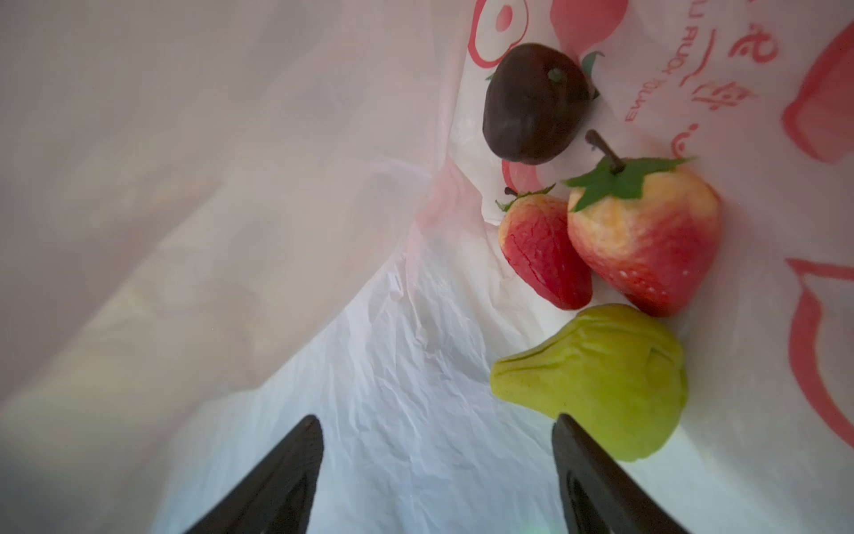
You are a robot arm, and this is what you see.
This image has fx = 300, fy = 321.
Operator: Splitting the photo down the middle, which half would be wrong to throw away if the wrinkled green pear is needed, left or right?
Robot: right
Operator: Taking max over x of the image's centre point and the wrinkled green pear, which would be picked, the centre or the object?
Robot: the object
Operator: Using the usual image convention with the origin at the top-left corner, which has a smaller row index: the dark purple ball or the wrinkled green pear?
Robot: the dark purple ball
